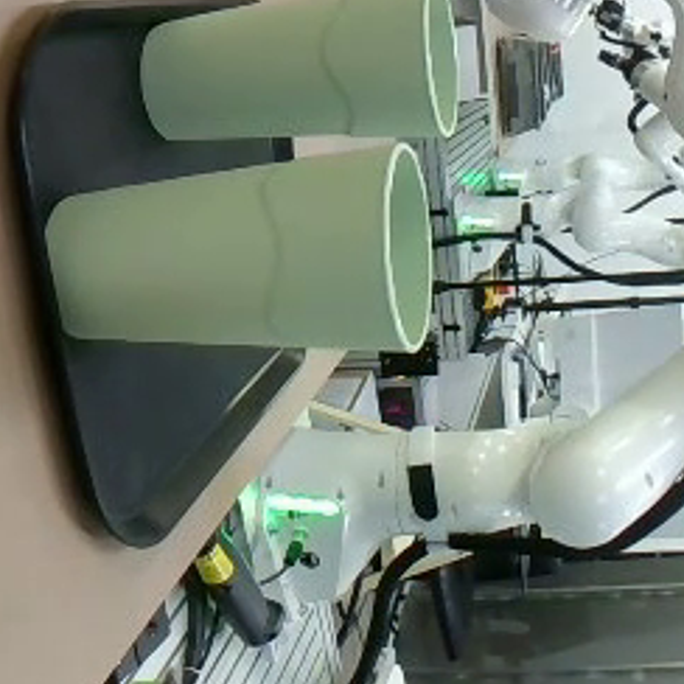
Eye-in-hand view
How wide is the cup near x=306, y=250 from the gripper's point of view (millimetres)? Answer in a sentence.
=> The estimated width of the cup near x=306, y=250 is 70 millimetres.
